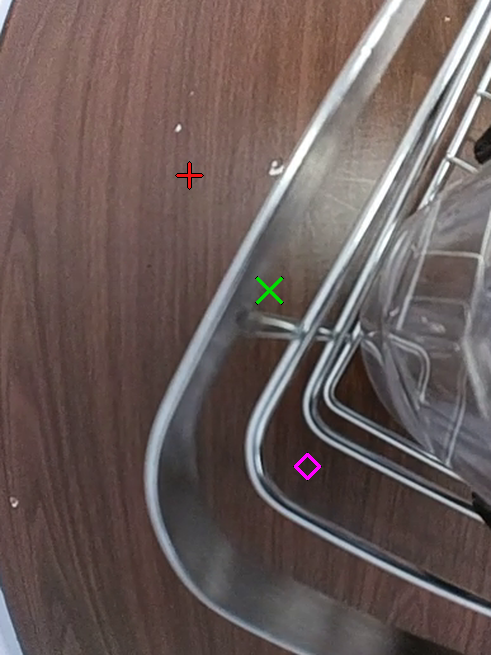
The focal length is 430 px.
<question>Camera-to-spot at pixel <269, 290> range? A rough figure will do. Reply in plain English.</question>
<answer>It's roughly 160 mm from the lens.</answer>
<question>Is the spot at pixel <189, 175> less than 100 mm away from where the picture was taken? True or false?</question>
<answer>False</answer>
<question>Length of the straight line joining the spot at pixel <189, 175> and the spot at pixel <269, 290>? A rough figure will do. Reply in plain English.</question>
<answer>Roughly 58 mm in a straight line.</answer>
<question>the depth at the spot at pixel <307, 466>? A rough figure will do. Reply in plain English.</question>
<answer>About 159 mm.</answer>
